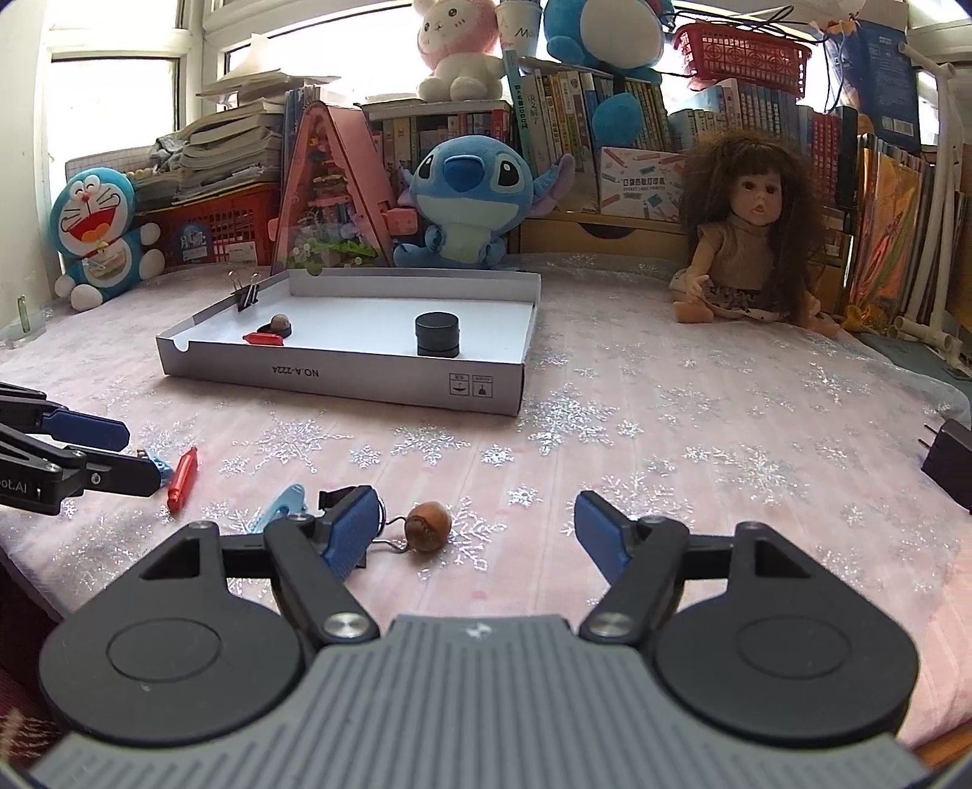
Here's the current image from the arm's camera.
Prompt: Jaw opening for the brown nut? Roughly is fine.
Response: 2 centimeters

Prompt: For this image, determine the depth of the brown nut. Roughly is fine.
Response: Maybe 18 centimeters.

